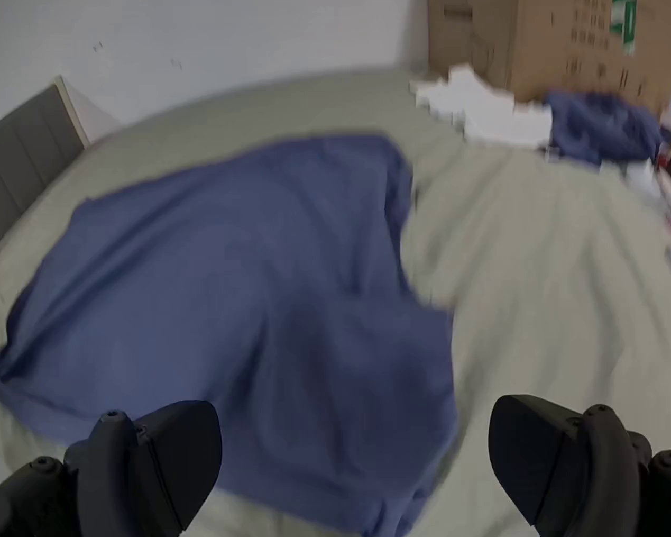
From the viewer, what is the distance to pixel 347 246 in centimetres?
29.4

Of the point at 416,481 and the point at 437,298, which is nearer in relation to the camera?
the point at 416,481

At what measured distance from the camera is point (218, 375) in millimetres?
224

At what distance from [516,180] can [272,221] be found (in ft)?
1.052

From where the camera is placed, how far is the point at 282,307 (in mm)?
259

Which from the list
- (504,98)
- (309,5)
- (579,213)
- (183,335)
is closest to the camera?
(183,335)

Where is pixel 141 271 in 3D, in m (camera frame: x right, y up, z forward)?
(-0.239, -0.004, 0.324)

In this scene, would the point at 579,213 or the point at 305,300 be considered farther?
the point at 579,213

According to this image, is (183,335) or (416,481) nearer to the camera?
(416,481)

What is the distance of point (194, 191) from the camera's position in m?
0.424

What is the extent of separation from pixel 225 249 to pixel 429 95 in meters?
0.541

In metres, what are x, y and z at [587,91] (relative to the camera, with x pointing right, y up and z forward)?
(0.514, 0.368, 0.397)

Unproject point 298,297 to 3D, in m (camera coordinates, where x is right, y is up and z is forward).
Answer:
(-0.033, -0.026, 0.264)

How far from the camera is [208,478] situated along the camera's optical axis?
79 mm

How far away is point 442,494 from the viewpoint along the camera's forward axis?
14.4cm

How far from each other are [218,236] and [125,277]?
0.450ft

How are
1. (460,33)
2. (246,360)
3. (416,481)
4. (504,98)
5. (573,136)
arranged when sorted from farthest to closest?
1. (460,33)
2. (504,98)
3. (573,136)
4. (246,360)
5. (416,481)

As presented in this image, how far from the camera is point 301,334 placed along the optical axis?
0.239 meters

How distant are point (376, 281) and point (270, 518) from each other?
7.94 inches

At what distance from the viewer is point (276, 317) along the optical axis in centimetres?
25.4

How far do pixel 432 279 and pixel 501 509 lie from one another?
19.2 centimetres

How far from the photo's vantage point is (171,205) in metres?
0.412

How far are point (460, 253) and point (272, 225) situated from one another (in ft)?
0.676
